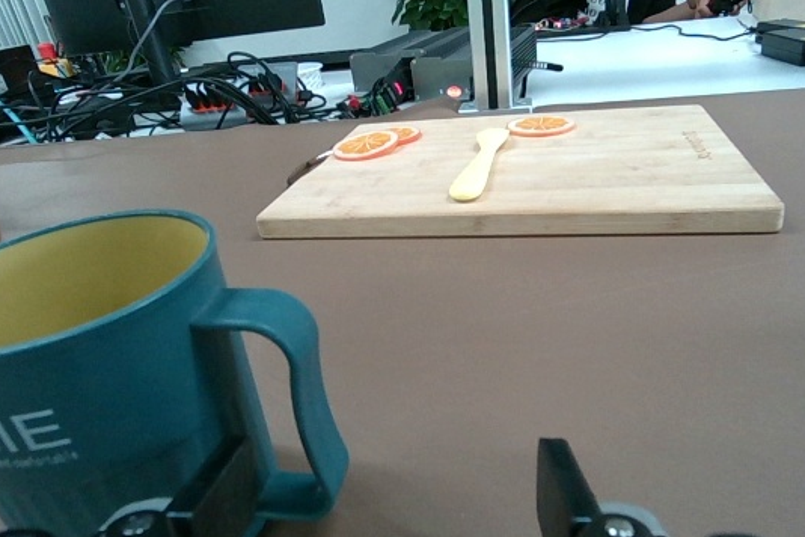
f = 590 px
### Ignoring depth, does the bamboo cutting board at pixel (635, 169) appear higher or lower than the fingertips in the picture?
Higher

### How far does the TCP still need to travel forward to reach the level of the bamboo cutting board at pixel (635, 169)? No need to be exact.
~25 cm

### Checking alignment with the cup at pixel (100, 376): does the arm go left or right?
Left

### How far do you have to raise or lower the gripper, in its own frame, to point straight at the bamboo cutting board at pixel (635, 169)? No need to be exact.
10 cm up

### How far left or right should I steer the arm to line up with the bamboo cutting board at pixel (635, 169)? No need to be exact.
15 cm right

